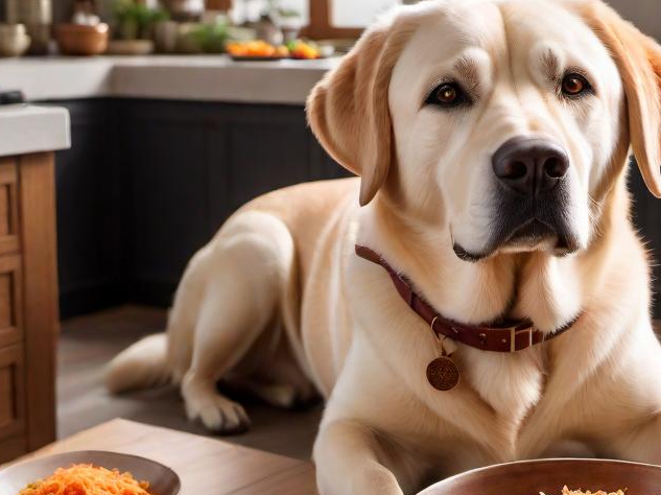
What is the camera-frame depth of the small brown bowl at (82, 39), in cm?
536.3
